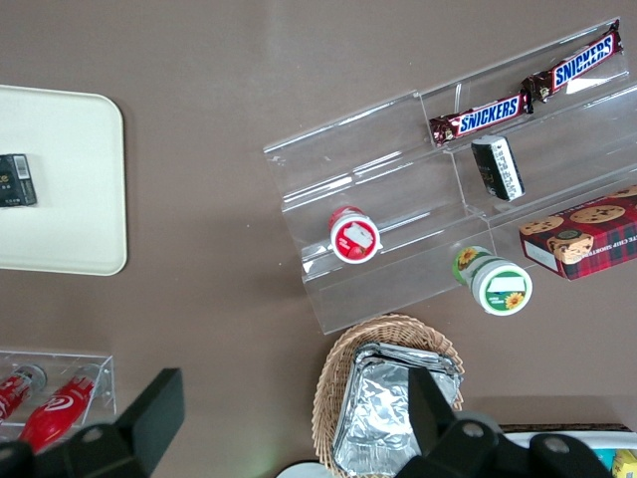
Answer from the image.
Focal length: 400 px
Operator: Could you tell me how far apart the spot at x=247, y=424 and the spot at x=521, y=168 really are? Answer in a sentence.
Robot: The real-world distance between the spot at x=247, y=424 and the spot at x=521, y=168 is approximately 59.4 cm.
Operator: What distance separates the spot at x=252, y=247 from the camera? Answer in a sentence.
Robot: In camera coordinates, the spot at x=252, y=247 has a depth of 59.9 cm.
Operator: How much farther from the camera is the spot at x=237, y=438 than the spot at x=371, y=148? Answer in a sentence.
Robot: The depth offset of the spot at x=237, y=438 relative to the spot at x=371, y=148 is 11.5 cm.
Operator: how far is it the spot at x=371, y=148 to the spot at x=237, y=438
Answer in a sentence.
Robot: The real-world distance between the spot at x=371, y=148 and the spot at x=237, y=438 is approximately 52.9 cm.
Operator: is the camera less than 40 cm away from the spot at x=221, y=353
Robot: no
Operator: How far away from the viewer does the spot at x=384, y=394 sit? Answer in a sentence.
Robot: Seen from the camera, the spot at x=384, y=394 lies at a depth of 56.2 cm.
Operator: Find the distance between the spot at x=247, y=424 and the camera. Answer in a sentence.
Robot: The spot at x=247, y=424 lies at roughly 67.0 cm from the camera.
